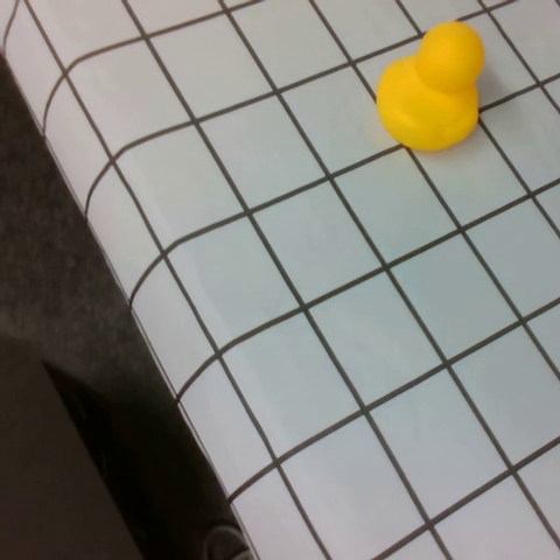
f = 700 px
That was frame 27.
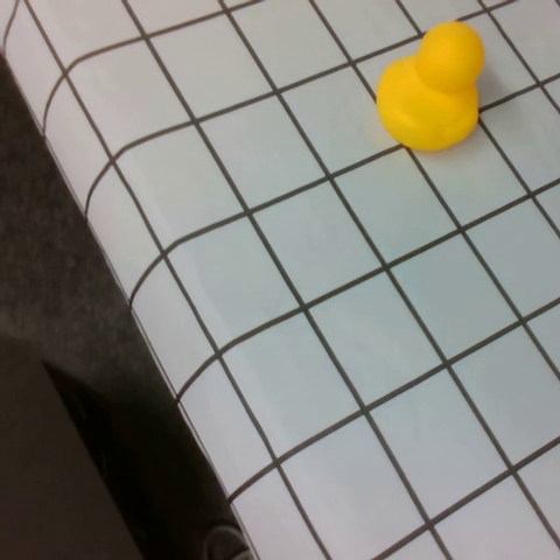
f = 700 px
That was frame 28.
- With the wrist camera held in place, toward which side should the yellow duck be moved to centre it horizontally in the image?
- left
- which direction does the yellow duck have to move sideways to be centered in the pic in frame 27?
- left
